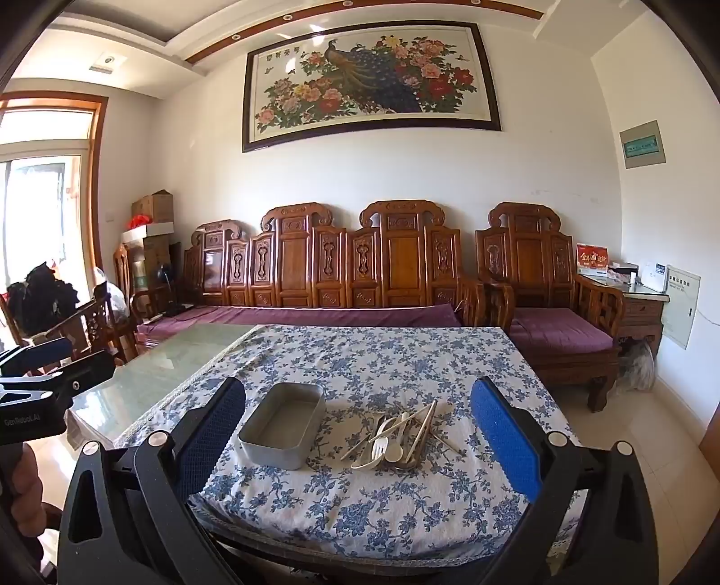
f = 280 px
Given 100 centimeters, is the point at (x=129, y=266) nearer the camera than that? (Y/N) N.
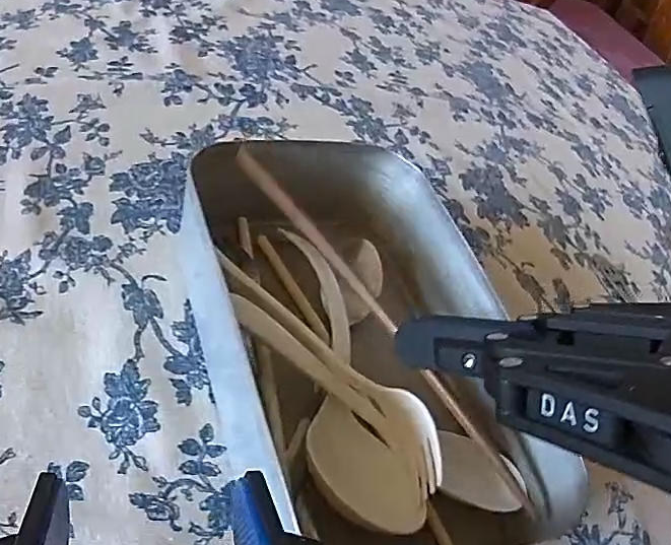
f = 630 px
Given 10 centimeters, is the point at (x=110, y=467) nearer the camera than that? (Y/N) N.
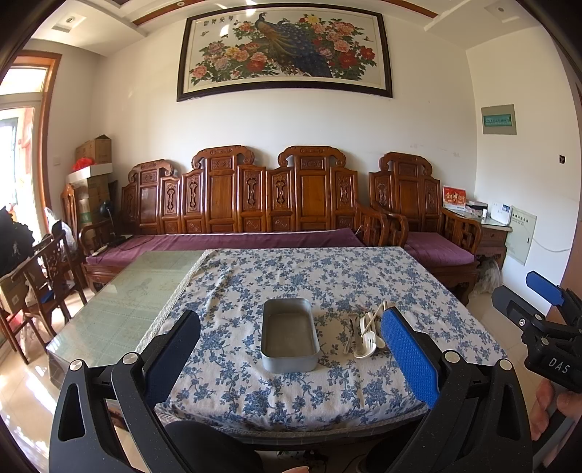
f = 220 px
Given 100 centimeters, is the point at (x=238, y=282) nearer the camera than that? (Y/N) Y.
